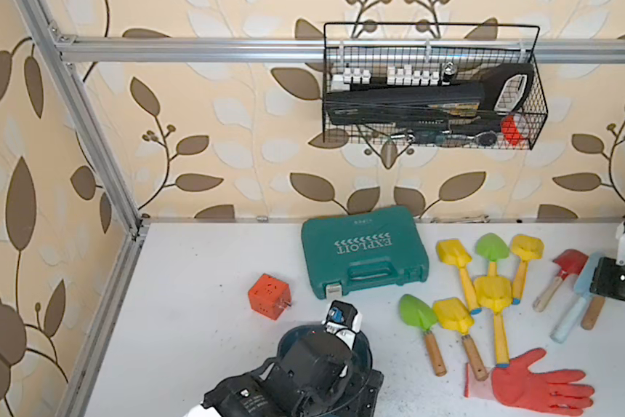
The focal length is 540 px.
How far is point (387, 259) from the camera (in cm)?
109.4
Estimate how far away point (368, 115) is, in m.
0.85
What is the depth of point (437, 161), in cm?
113.6
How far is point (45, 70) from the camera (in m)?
0.95
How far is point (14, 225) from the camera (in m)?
0.86
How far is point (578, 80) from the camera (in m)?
0.99
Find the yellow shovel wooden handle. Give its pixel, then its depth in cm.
(527, 249), 115.5 cm
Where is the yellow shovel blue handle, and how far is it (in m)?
(450, 252), 1.151 m
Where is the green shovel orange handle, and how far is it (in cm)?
(490, 247), 117.2 cm
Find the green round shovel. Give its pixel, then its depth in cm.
(413, 310), 105.9 cm
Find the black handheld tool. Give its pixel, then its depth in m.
(493, 89), 0.843 m
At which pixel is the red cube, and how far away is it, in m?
(269, 295), 1.035 m
